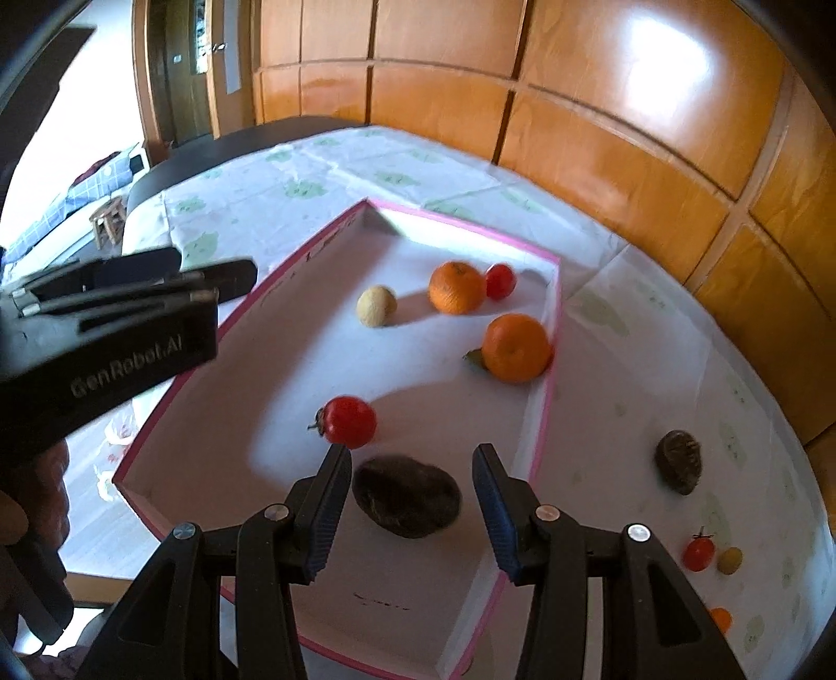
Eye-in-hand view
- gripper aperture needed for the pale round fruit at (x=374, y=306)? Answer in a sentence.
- The breadth of the pale round fruit at (x=374, y=306) is about 0.9 in.
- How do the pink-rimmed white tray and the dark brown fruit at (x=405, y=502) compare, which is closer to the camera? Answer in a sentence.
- In this photo, of the pink-rimmed white tray and the dark brown fruit at (x=405, y=502), the one closer to the camera is the dark brown fruit.
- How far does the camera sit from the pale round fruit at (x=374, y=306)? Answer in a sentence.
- The camera sees the pale round fruit at (x=374, y=306) at a depth of 7.7 in.
